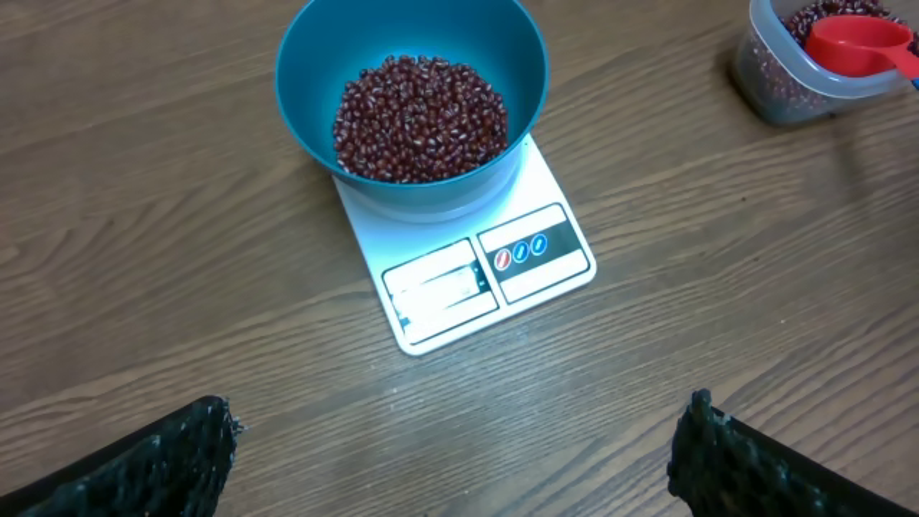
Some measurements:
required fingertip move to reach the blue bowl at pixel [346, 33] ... left 80 millimetres, then up 71 millimetres, then forward 291 millimetres
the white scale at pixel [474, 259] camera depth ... 331 millimetres
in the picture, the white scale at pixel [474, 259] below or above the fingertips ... above
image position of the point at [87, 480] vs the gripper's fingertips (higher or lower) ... lower
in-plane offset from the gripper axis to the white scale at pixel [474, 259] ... right 10 millimetres, then down 73 millimetres
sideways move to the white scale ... right 10 millimetres
